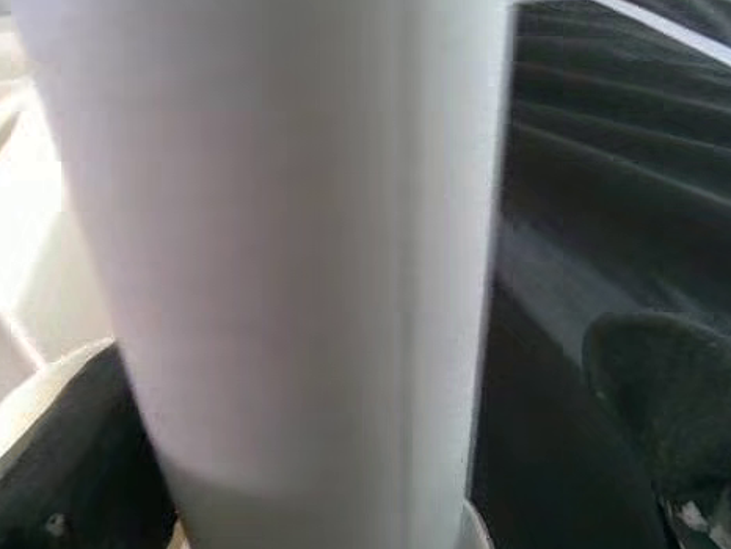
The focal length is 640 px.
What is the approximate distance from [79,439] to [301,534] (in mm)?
24

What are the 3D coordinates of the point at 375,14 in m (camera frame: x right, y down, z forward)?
(0.001, -0.017, 0.042)

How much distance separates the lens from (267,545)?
2.56 inches

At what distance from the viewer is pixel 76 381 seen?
0.069 m

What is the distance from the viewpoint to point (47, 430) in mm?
63

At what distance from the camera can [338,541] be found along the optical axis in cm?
6.2

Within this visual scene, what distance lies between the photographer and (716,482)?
0.064 m

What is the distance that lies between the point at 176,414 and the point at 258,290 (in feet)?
0.058

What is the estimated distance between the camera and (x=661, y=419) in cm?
7.5

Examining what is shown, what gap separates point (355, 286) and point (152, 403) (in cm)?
2.6

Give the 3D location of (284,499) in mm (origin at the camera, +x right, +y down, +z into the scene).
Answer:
(-8, 22, 60)

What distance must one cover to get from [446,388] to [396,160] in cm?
2.4

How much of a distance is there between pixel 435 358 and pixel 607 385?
0.041 m

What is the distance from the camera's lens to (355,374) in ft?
0.179

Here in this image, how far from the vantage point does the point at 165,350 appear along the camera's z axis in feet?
0.190

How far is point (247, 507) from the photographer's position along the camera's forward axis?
6.3 cm

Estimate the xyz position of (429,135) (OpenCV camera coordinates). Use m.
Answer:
(0.005, -0.010, 0.047)
